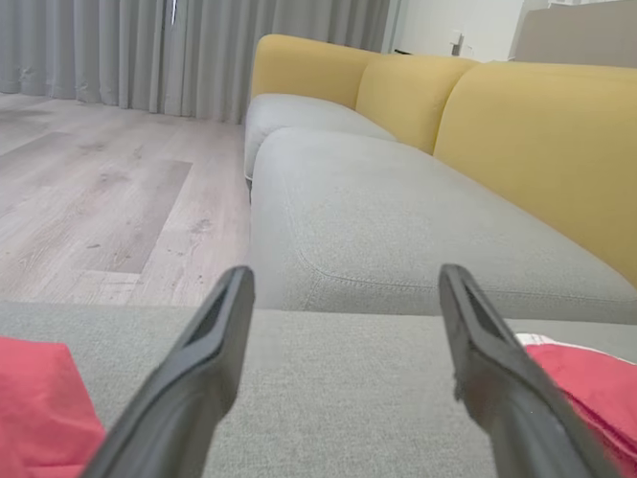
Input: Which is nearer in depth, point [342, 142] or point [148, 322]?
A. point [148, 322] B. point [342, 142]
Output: A.
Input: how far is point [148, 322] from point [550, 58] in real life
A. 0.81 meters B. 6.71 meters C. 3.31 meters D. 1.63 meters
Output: D.
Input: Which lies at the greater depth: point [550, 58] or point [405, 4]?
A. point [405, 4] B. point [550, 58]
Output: A.
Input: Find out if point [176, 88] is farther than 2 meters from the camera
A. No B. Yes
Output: B.
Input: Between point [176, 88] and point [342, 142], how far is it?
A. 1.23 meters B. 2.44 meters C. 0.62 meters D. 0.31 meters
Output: B.
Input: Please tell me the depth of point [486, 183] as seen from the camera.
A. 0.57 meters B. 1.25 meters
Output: B.
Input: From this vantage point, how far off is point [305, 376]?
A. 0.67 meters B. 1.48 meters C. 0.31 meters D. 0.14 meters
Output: C.
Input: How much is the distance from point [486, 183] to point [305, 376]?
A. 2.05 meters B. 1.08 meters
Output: B.
